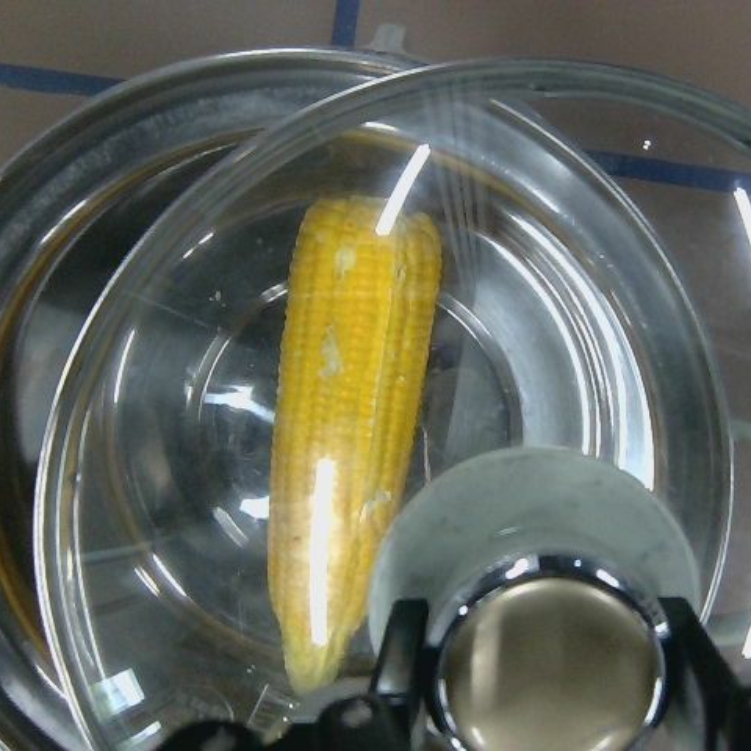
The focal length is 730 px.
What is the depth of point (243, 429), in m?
0.272
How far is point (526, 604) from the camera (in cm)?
12.5
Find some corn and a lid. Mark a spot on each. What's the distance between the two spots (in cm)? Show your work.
Corn: pixel (362, 288), depth ≈ 23.5 cm
Lid: pixel (654, 254), depth ≈ 23.1 cm
Gap across the image ≈ 9.4 cm
Depth gap = 23.5 - 23.1 = 0.4 cm
Distance = √(gap across the image² + depth gap²) = √(9.4² + 0.4²) = 9.4 cm
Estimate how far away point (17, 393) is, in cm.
21.5
